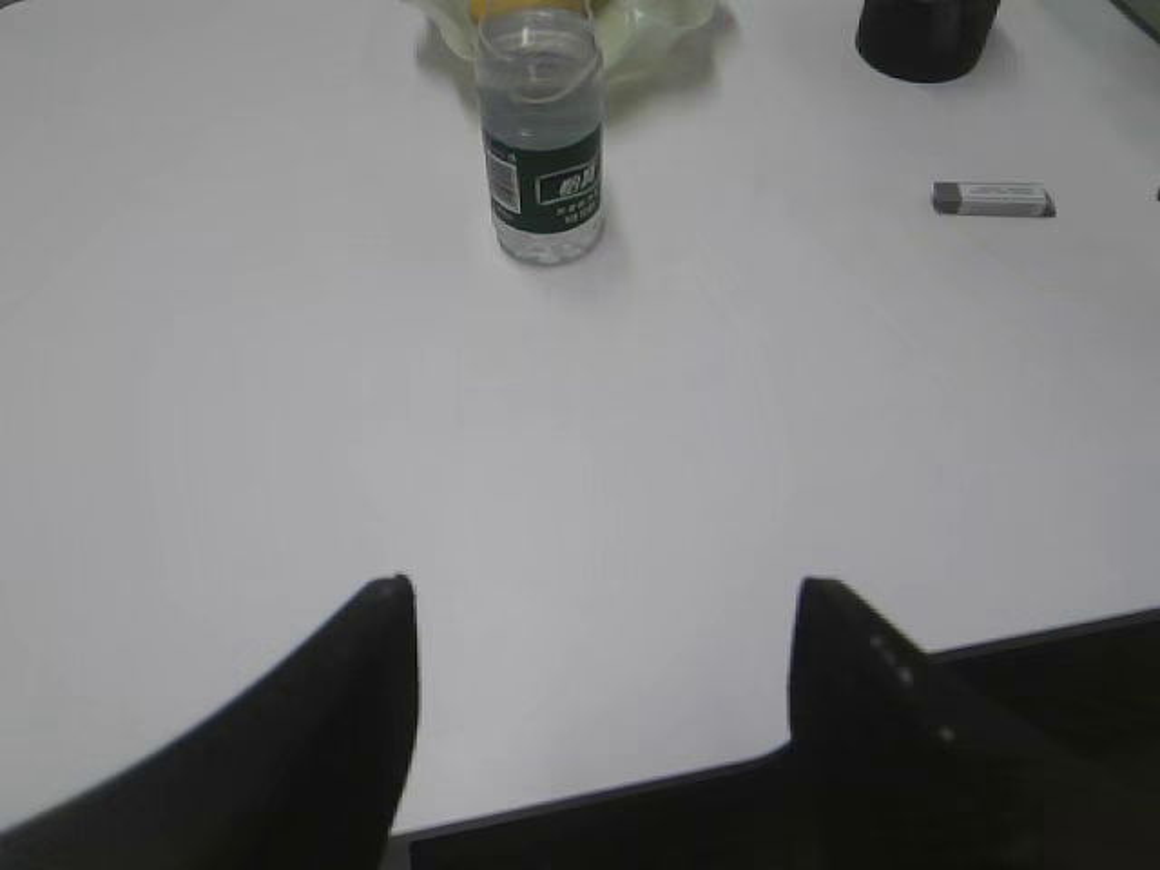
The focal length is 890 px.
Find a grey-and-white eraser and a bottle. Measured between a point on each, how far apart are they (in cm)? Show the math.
Grey-and-white eraser: at (956, 198), depth ≈ 48.5 cm
Bottle: at (541, 64), depth ≈ 38.8 cm
Offset across the image ≈ 22.3 cm
Depth offset = 48.5 − 38.8 = 9.7 cm
Total distance = √(offset across the image² + depth offset²) = √(22.3² + 9.7²) = 24.3 cm
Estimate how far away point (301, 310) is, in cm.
46.0
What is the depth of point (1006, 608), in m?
0.361
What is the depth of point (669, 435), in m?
0.411
